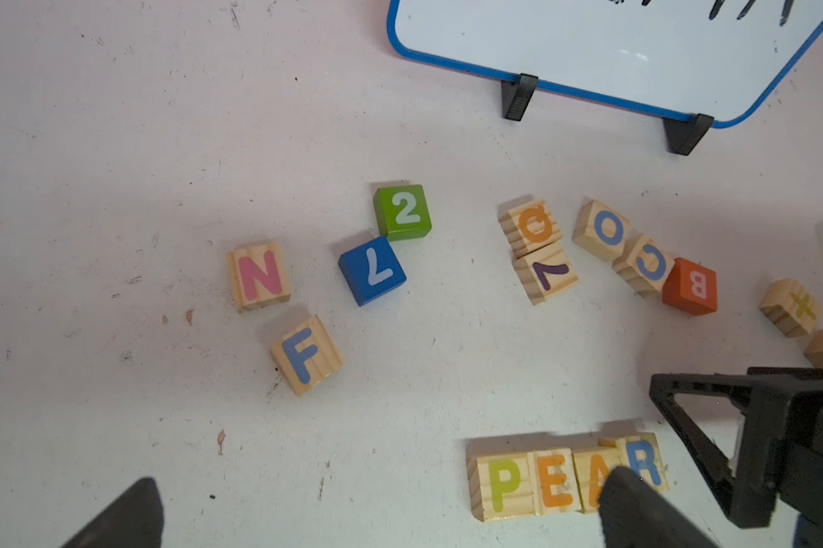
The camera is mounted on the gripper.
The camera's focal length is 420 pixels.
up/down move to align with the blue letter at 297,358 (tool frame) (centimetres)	down 5.2
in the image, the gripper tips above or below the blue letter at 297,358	below
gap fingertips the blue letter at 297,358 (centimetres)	12.9
